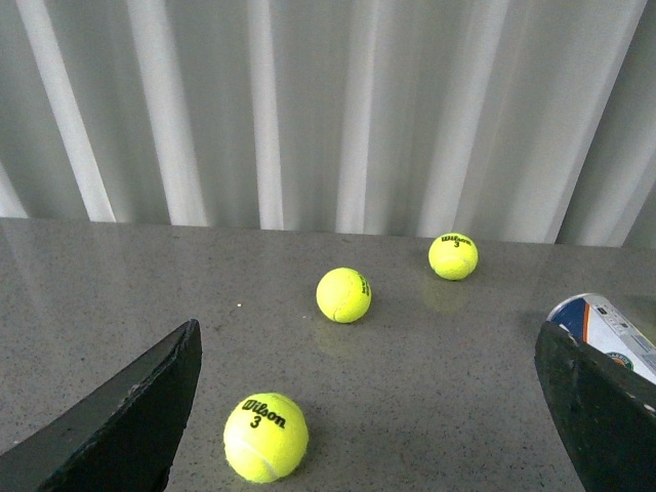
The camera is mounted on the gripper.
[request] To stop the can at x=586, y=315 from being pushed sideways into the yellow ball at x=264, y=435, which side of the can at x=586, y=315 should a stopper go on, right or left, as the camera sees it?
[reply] left
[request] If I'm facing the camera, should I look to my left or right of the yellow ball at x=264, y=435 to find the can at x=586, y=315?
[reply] left
